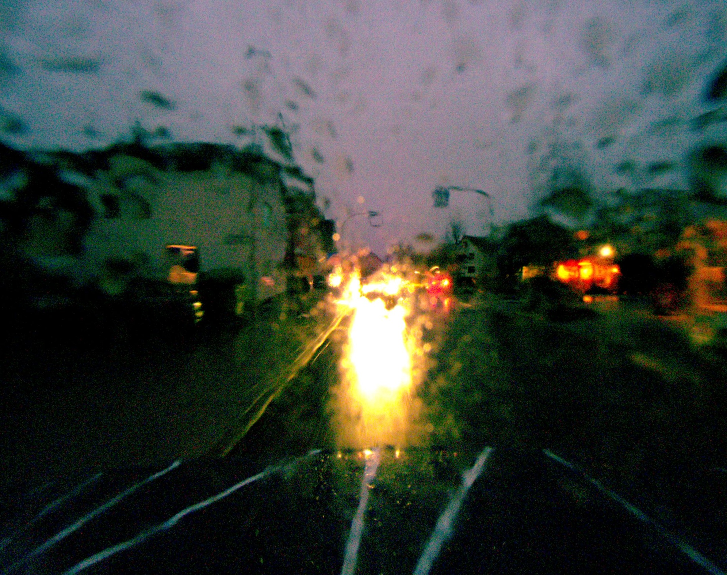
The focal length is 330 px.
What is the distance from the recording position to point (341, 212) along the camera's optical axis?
871 inches

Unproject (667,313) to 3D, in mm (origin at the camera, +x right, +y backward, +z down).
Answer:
(10364, -10924, 902)

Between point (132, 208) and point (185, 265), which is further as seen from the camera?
point (132, 208)

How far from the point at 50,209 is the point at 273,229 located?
9.54 metres

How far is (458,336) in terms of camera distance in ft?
28.7

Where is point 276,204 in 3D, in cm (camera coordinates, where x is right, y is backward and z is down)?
(-510, -1973, -486)

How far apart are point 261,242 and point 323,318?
5.39m

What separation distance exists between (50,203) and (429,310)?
17.8 m

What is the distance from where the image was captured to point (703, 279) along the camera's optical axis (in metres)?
11.6

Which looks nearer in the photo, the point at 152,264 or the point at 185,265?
the point at 185,265

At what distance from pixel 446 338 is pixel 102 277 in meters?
15.1

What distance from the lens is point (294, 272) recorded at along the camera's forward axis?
27817 mm

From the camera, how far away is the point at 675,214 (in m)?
35.9

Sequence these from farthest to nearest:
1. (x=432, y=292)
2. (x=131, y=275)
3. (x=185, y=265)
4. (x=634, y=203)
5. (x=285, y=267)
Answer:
(x=634, y=203) > (x=432, y=292) > (x=285, y=267) > (x=131, y=275) > (x=185, y=265)

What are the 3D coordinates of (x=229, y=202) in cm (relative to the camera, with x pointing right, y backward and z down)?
(-599, -1518, -383)

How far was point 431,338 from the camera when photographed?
8546 millimetres

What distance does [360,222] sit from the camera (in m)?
22.3

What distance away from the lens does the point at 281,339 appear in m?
9.06

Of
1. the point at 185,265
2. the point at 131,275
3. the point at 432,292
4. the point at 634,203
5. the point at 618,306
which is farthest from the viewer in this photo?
the point at 634,203

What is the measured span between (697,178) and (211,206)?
18234 mm

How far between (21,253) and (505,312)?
20.7 meters

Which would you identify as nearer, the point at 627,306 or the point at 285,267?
the point at 627,306

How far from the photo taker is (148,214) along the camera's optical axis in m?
15.1
